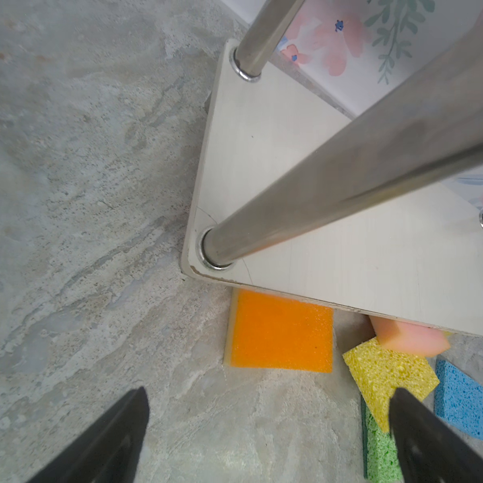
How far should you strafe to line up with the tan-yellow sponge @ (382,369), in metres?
Right: 0.129 metres

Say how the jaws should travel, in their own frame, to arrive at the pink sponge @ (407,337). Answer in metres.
Right: 0.160 metres, then down: 0.134 metres, then forward: 0.167 metres

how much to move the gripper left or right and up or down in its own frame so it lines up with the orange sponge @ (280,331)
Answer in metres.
Right: 0.014 metres, then down: 0.093 metres

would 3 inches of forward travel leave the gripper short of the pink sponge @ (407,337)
Yes

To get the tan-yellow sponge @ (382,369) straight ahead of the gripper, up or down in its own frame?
Down

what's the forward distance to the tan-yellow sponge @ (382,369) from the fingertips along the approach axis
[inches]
5.8 inches

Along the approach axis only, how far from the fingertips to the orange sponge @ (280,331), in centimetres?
13.5 centimetres

